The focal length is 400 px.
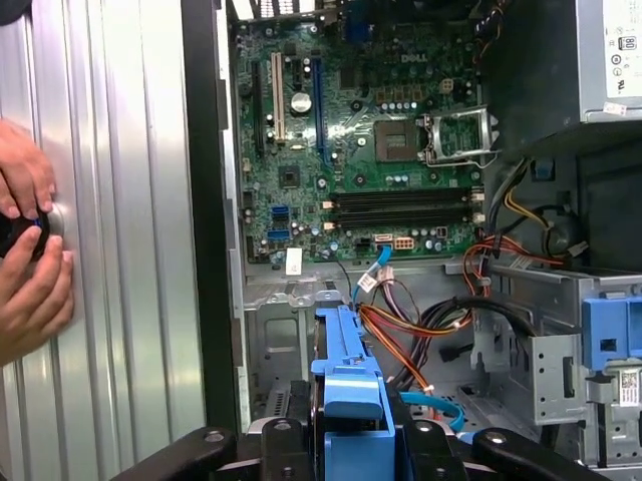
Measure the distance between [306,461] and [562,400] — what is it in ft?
0.814

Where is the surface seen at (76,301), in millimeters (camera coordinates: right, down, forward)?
(-261, 59, 420)

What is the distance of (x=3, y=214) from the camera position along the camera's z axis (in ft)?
1.202

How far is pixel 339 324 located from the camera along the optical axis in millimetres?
220

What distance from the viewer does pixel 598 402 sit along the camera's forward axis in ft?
0.859

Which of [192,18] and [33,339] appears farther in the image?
[33,339]

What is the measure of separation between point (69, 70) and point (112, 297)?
24.3 centimetres

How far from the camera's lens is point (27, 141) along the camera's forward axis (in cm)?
39.8

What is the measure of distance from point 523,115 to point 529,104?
13 mm

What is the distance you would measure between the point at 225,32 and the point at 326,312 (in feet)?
0.616

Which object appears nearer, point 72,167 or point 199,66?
point 199,66

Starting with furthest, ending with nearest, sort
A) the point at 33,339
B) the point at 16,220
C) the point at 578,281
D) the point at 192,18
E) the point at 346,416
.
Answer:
the point at 33,339
the point at 16,220
the point at 578,281
the point at 192,18
the point at 346,416

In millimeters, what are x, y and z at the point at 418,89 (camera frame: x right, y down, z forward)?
(99, -158, 400)

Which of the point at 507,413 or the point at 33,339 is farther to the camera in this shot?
the point at 33,339

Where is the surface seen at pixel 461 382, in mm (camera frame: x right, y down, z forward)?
(152, 148, 426)

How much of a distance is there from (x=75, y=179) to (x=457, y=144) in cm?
40.1

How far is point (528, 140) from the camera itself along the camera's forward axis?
1.084ft

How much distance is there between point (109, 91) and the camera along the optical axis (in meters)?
0.415

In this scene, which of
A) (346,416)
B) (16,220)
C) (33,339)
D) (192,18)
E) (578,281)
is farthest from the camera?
(33,339)

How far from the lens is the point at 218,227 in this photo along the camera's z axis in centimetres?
24.7

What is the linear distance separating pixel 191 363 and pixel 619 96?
440mm

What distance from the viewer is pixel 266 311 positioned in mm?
420

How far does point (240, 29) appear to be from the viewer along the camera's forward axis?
39.5cm
